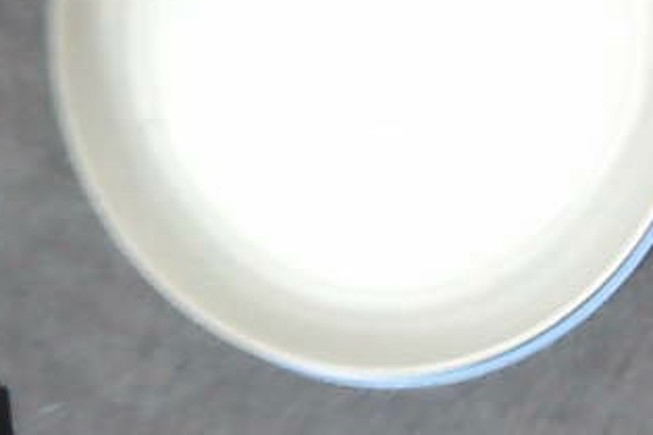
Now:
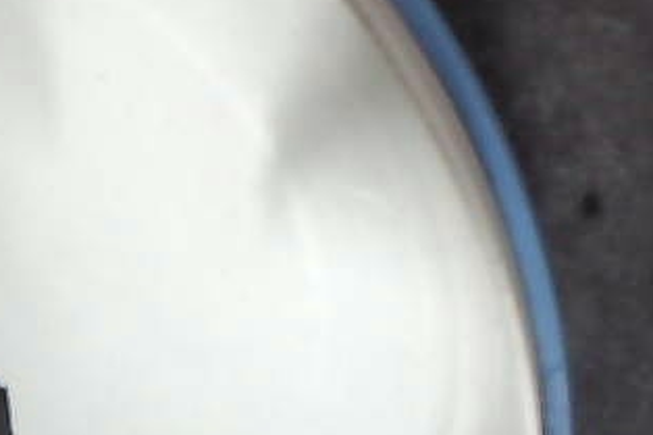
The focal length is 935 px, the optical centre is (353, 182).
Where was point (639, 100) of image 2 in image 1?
out of view
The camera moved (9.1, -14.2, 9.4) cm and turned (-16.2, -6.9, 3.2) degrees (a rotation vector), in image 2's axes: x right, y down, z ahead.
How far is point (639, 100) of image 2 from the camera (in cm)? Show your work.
In image 1: out of view, so can't triangulate
Depth: about 13.1 cm
